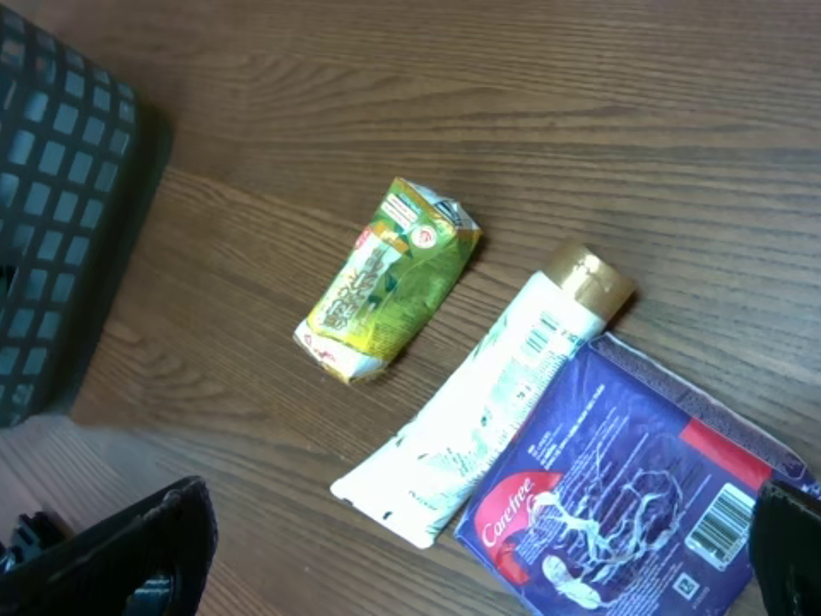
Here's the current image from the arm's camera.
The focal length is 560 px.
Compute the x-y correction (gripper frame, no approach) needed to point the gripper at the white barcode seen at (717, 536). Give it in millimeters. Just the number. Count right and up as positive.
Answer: [100, -114]
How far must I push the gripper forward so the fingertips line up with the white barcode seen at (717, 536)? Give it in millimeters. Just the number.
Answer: 100
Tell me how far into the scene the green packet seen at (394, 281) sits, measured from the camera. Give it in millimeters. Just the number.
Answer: 354
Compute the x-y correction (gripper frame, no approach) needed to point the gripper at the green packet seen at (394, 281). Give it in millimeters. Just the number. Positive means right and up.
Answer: [-56, -62]
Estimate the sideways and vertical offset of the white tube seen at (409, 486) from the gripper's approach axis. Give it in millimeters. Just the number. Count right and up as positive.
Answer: [-41, -155]
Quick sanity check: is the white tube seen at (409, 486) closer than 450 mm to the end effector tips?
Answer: Yes.
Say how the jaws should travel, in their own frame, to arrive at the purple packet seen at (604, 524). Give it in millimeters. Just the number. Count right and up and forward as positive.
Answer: [56, -123, 115]
